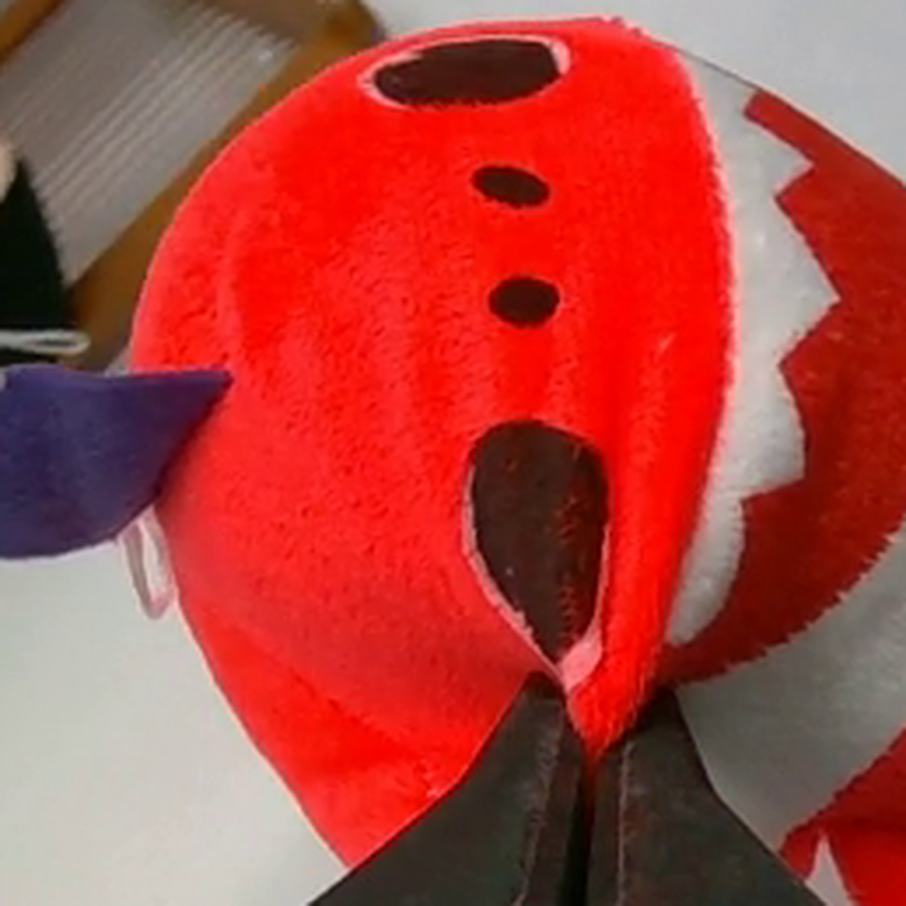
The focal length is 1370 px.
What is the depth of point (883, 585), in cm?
14.4
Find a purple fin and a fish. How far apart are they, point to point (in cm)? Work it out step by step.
Purple fin: at (40, 459), depth ≈ 13.1 cm
Fish: at (554, 358), depth ≈ 13.0 cm
Gap across the image ≈ 5.1 cm
Depth gap = 13.1 − 13.0 = 0.1 cm
Total distance = √(gap across the image² + depth gap²) = √(5.1² + 0.1²) = 5.1 cm
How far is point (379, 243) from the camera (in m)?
0.136
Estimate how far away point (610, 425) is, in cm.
12.9
